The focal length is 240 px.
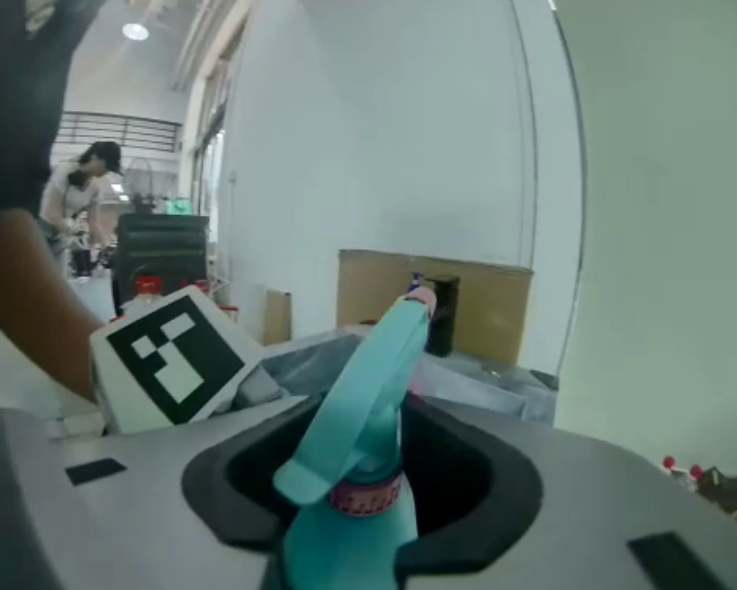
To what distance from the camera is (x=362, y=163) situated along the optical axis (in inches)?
29.11

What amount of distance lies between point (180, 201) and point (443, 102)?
450.5cm

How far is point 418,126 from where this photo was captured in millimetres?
588

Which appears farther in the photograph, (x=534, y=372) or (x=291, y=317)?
(x=291, y=317)

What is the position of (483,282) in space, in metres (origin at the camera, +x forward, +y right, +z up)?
(0.505, 0.258, 0.026)

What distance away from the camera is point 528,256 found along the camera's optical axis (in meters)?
0.46

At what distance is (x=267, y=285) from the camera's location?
1304 mm

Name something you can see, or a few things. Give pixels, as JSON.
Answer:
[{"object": "pink collar", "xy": [369, 493]}]

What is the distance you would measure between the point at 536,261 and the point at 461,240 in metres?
0.19

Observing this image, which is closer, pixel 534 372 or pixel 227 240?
pixel 534 372

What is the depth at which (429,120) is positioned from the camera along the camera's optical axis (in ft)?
1.84

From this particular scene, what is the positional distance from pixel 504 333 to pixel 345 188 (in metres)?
0.69

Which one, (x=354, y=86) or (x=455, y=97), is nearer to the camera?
(x=455, y=97)

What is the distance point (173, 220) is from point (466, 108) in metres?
1.39

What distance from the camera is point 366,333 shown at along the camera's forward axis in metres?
0.61

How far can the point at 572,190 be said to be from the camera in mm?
363

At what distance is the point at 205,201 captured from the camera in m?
3.20

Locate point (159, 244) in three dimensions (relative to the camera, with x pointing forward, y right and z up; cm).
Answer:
(97.5, -107.8, 24.4)
